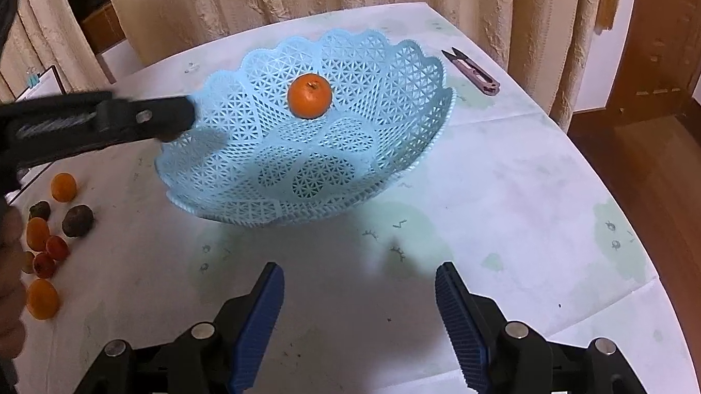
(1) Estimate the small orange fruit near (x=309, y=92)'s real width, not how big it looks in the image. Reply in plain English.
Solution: Around 1.5 inches across.
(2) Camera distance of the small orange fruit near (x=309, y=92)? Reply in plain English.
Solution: Around 9.9 inches.
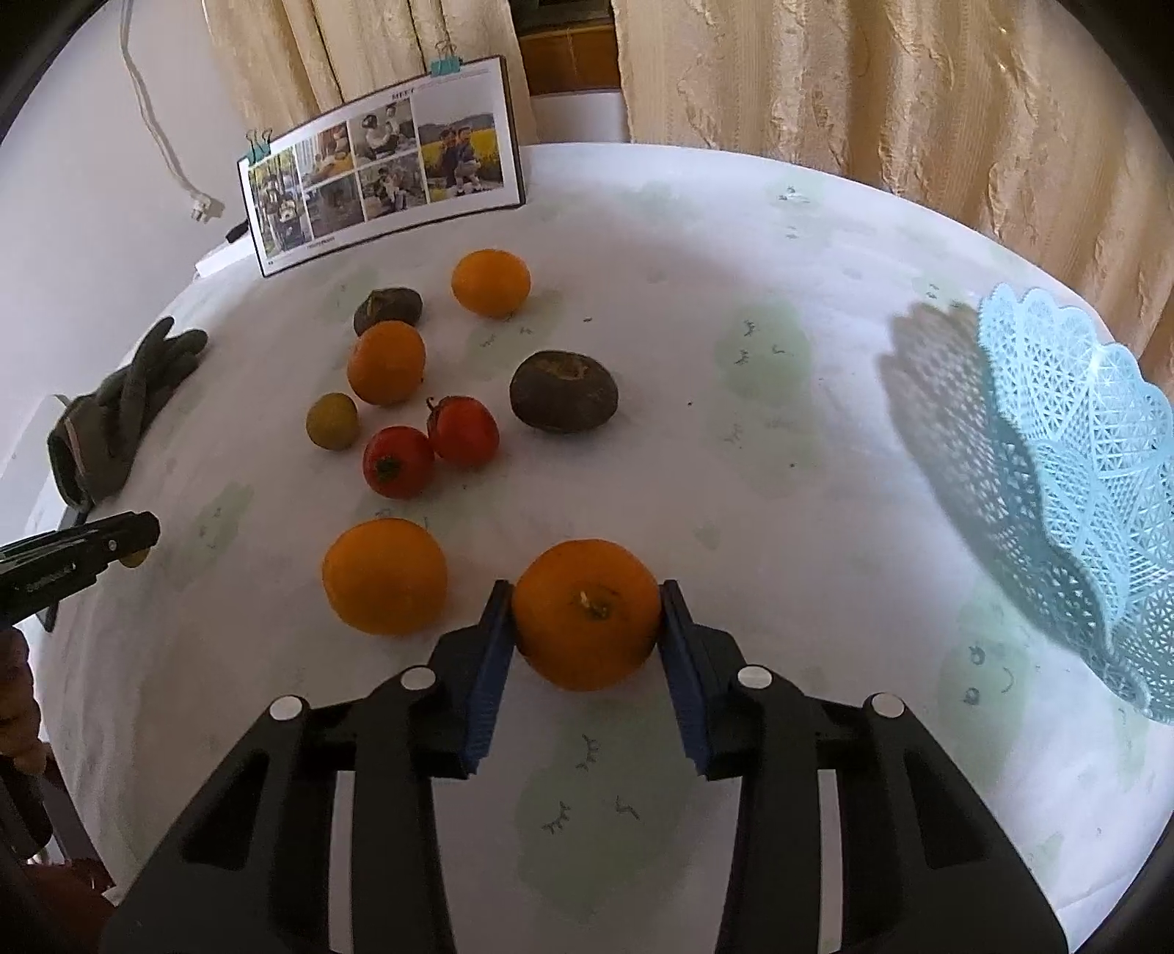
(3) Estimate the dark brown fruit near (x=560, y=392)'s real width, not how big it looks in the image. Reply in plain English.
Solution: Around 1.6 inches across.
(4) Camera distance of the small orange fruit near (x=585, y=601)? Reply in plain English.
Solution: Around 4.0 inches.
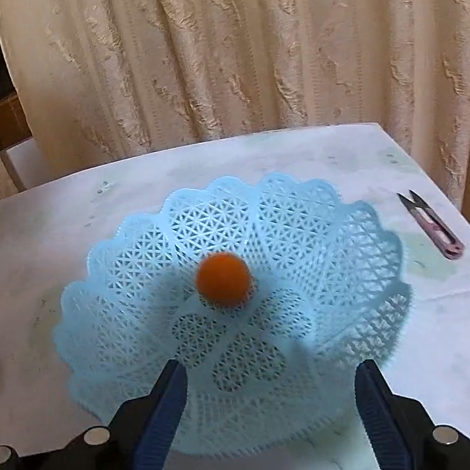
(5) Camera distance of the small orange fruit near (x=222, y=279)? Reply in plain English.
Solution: Around 9.1 inches.
